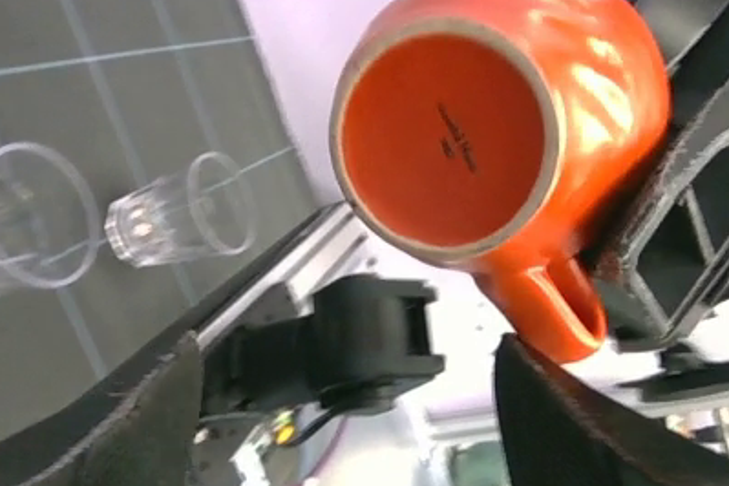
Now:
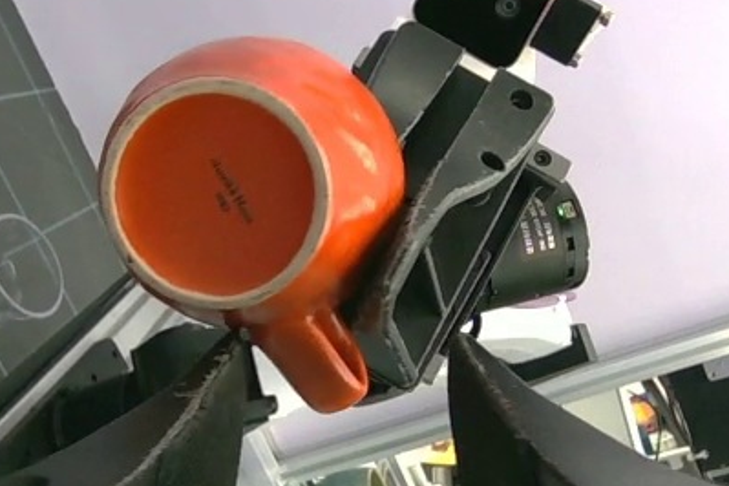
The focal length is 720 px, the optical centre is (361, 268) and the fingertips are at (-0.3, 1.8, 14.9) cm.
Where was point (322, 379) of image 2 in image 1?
[549, 331]
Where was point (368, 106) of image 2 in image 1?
[624, 33]
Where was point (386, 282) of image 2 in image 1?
[624, 240]
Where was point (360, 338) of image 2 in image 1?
[601, 290]
